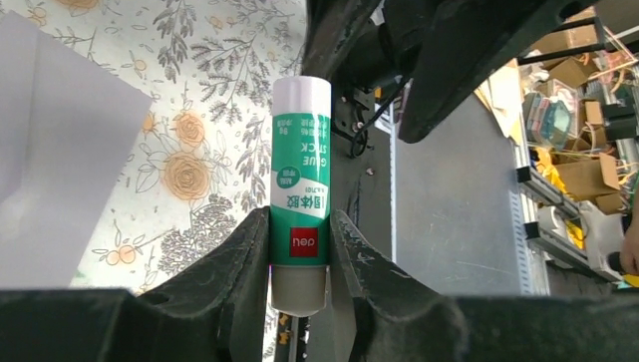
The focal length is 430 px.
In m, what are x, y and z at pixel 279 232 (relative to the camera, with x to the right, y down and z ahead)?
(-0.012, 0.016, 0.133)

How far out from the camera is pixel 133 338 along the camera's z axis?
0.04 meters

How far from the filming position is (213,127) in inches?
14.72

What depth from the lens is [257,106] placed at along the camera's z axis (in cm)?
41.7

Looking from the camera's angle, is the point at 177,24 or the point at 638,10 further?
the point at 638,10

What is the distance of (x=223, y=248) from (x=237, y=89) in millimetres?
322

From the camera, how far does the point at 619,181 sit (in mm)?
2988

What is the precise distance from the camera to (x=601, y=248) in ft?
3.06

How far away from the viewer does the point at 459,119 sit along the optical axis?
28.20 inches

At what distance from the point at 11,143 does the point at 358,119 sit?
348 mm

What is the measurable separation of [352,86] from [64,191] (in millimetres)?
338

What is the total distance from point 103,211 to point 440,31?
0.801ft

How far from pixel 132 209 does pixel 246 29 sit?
224 mm

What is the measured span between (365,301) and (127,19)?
35.0cm

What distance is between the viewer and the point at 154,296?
74mm

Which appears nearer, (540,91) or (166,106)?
(166,106)

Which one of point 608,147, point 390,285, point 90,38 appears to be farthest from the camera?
point 608,147

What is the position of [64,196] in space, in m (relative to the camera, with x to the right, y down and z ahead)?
(-0.168, 0.010, 0.276)

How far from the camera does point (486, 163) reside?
0.75 meters

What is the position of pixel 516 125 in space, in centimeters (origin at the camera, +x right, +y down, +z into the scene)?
(40.1, -11.4, 88.0)

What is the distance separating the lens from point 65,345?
31 mm

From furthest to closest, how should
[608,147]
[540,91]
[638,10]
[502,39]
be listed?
[638,10] > [608,147] > [540,91] > [502,39]

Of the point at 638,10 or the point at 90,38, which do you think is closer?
the point at 90,38
